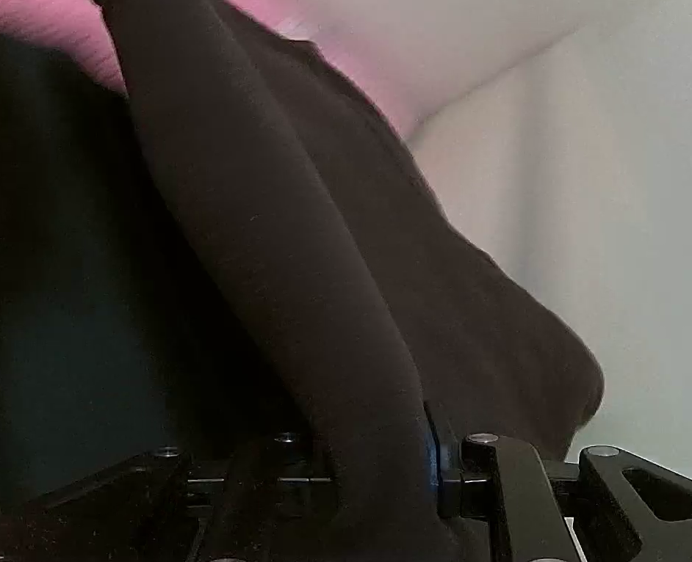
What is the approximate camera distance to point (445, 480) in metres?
0.098

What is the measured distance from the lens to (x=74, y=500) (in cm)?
6.8

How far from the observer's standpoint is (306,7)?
122.9 centimetres

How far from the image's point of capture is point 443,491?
0.098m

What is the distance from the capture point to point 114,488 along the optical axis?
0.238 feet

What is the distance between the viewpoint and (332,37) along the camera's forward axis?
1269 mm

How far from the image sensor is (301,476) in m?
0.094
